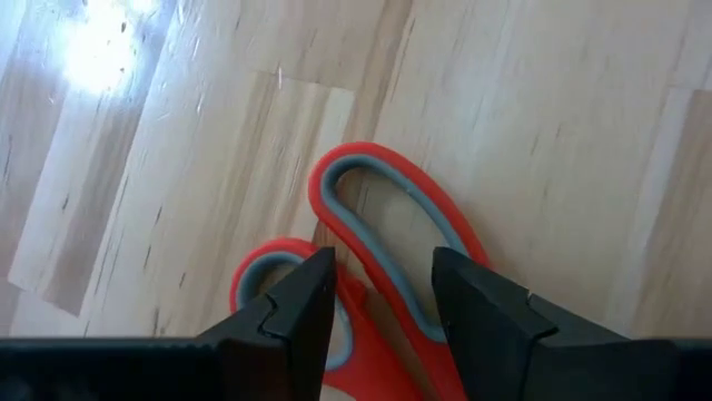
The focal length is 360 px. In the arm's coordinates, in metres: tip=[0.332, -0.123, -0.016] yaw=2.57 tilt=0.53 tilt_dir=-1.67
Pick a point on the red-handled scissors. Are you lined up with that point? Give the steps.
Red-handled scissors: at (367, 373)
Spot straight below the gripper: (391, 266)
Gap right in the image ≈ -0.007 m
Gap up in the image ≈ -0.031 m
Image right, in the arm's axes = (cos(yaw), sin(yaw)) = (cos(2.57), sin(2.57)) = (-0.841, 0.541)
Image up, in the arm's axes = (-sin(yaw), cos(yaw)) = (-0.541, -0.841)
Move = gap right * image right + gap up * image up = -0.007 * (-0.841, 0.541) + (-0.031) * (-0.541, -0.841) = (0.023, 0.022) m
Goal = tip + move = (0.332, -0.123) + (0.023, 0.022) = (0.355, -0.101) m
Distance to move = sqrt(0.023^2 + 0.022^2) = 0.032 m
Lined up (within 0.02 m)? 0.032 >= 0.02, so no
